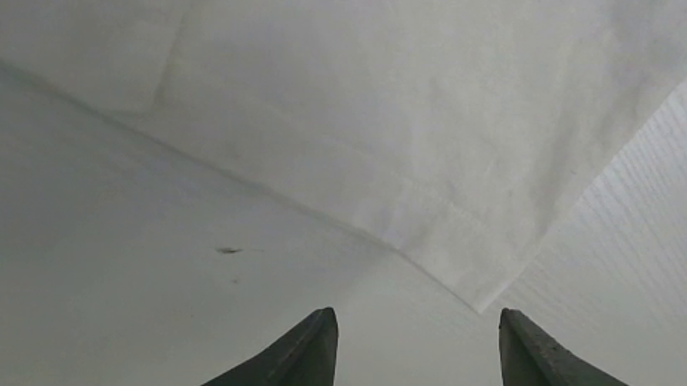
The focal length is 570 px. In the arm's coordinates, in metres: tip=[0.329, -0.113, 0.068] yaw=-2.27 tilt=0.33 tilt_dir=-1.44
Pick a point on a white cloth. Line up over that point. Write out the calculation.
White cloth: pixel (429, 71)
Spot straight below the gripper: (371, 220)
Error right in the picture: about 0.019 m
Error up in the picture: about 0.050 m
Picture right, in the arm's axes = (cos(yaw), sin(yaw)) = (cos(-2.27), sin(-2.27)) = (-0.644, -0.765)
Picture up, in the arm's axes = (-sin(yaw), cos(yaw)) = (0.765, -0.644)
Move = error right * picture right + error up * picture up = 0.019 * (-0.644, -0.765) + 0.050 * (0.765, -0.644) = (0.026, -0.047) m
New position = tip + move = (0.329, -0.113) + (0.026, -0.047) = (0.355, -0.160) m
Length of the move = sqrt(0.026^2 + (-0.047)^2) = 0.054 m
Lined up before moving (within 0.02 m)? 0.054 >= 0.02, so no
